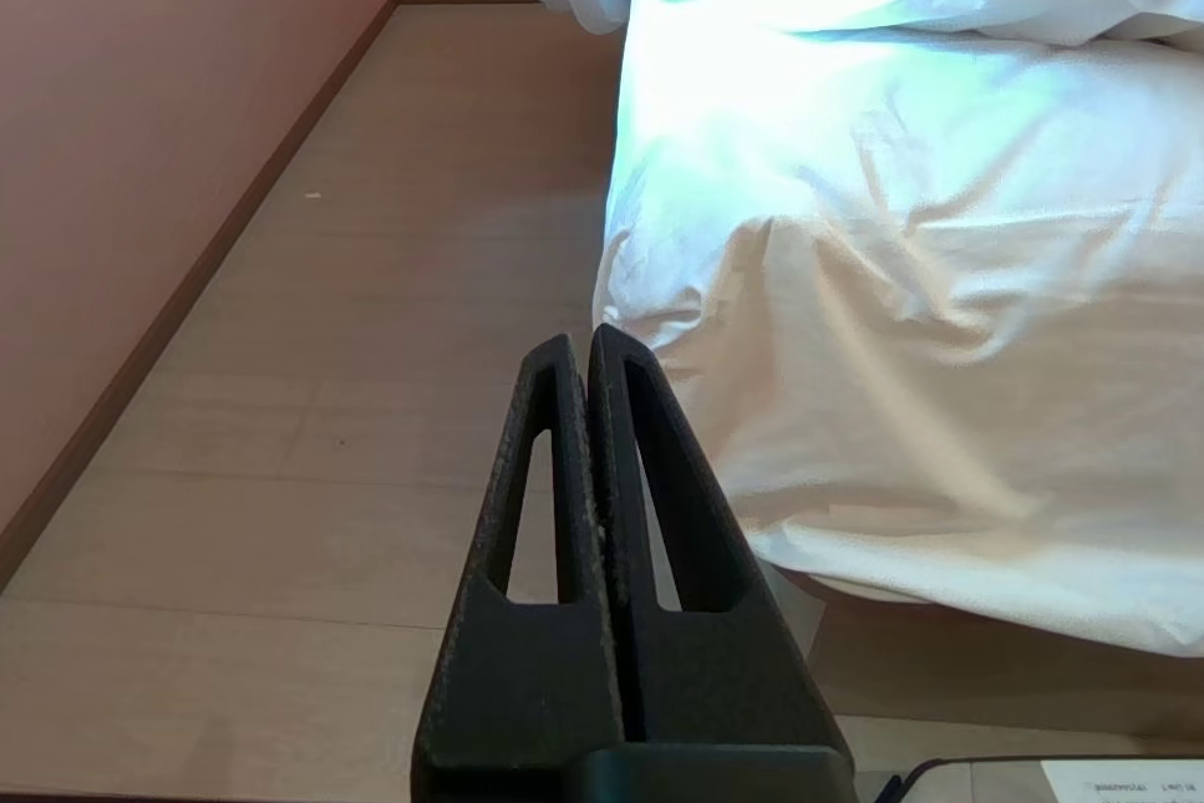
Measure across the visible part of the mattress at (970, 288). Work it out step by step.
True span ~ 33.4 cm
Endpoints: (937, 601), (997, 40)
Span in the image = sqrt((997 - 937)**2 + (601 - 40)**2) = 564 px
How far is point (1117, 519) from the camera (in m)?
0.494
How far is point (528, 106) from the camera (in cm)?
183.1
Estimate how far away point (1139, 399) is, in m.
0.443
